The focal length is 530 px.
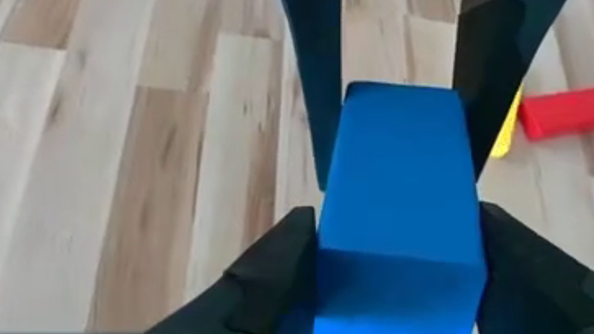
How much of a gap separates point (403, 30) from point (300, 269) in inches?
13.38

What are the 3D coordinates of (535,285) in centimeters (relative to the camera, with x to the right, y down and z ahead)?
(3.3, 1.6, 7.1)

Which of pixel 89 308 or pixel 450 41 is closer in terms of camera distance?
pixel 89 308

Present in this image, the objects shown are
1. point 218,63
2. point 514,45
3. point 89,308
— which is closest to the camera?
point 514,45

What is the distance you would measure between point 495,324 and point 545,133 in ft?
1.027

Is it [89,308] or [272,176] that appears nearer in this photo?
[89,308]

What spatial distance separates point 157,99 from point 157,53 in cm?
3.5

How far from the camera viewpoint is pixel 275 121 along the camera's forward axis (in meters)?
0.339

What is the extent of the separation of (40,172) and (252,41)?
6.02 inches

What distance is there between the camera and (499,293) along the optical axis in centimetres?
8.2

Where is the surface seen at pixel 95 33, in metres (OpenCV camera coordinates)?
(-0.127, -0.085, 0.344)

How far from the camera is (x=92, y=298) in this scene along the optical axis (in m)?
0.281

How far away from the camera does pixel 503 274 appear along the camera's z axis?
0.081 m

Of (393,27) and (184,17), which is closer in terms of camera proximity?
(184,17)

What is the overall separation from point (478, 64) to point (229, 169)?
0.201 meters

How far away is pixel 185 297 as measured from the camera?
0.945 ft

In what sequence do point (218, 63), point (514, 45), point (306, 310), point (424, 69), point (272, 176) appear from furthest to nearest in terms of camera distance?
point (424, 69), point (218, 63), point (272, 176), point (514, 45), point (306, 310)

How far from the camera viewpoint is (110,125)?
320mm

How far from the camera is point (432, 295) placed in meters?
0.091

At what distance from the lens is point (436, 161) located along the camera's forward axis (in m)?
0.109

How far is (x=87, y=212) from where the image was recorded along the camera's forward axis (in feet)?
0.976

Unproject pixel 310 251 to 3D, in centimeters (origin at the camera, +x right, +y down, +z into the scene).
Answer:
(0.2, 1.4, 8.8)

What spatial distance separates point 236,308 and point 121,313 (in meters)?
0.235
